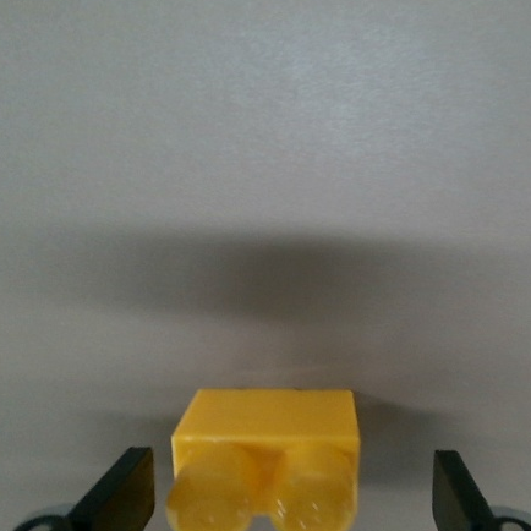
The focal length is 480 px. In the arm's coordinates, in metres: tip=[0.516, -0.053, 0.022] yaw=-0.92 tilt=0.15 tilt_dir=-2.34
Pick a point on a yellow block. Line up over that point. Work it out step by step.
Yellow block: pixel (274, 453)
Spot straight below the gripper: (295, 459)
Offset right in the picture ≈ -0.006 m
Offset up in the picture ≈ 0.007 m
Picture right, in the arm's axes = (cos(yaw), sin(yaw)) = (cos(-0.92), sin(-0.92)) = (0.606, -0.796)
Picture up, in the arm's axes = (-sin(yaw), cos(yaw)) = (0.796, 0.606)
Move = offset right · picture right + offset up · picture up = -0.006 · (0.606, -0.796) + 0.007 · (0.796, 0.606) = (0.002, 0.009) m
Target = tip + move = (0.516, -0.053) + (0.002, 0.009) = (0.518, -0.044) m
Distance to move = √(0.002² + 0.009²) = 0.009 m
Lined up before moving (within 0.02 m)? 0.009 < 0.02, so yes
